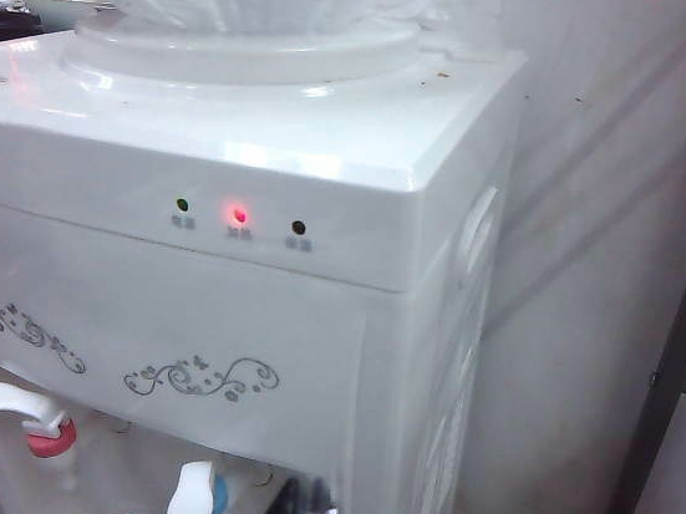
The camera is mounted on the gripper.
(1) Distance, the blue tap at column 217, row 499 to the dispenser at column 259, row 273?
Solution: Roughly 139 millimetres.
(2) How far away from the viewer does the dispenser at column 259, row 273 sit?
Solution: Roughly 215 millimetres.
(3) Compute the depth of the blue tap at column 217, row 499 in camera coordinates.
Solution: It's 286 millimetres away.
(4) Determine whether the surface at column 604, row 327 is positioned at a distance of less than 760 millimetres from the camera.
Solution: Yes
